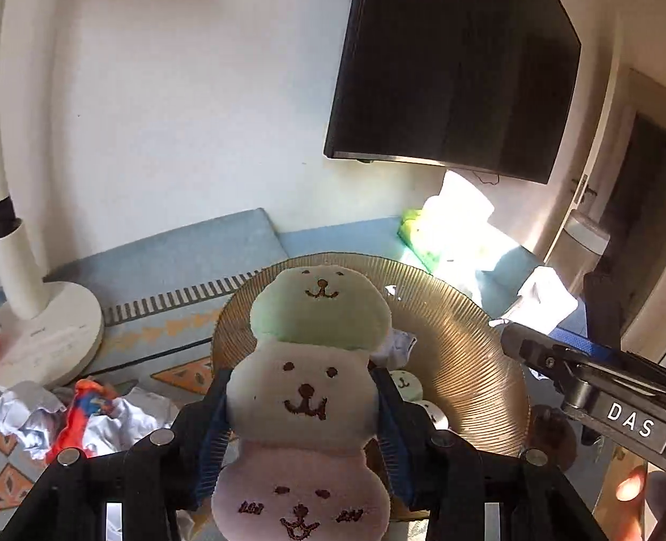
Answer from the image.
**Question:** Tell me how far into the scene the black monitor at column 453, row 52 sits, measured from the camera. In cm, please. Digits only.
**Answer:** 37.3

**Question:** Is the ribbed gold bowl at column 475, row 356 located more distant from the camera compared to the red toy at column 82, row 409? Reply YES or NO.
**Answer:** YES.

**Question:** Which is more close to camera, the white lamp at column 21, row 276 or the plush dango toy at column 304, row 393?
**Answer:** plush dango toy

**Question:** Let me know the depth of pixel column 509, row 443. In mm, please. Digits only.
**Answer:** 203

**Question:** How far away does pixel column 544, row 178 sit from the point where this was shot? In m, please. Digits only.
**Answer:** 0.895

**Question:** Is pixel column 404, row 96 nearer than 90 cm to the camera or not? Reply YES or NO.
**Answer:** YES.

